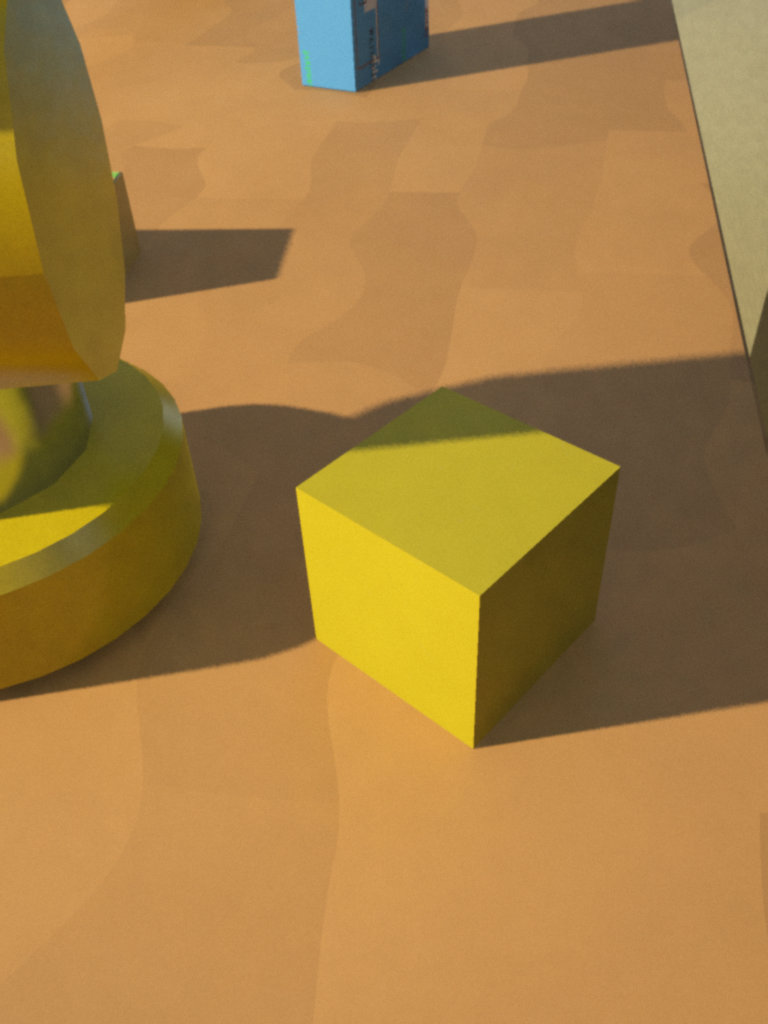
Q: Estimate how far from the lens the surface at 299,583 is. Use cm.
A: 23.0
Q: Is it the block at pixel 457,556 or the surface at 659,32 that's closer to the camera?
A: block at pixel 457,556
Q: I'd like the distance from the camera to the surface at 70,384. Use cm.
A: 21.0
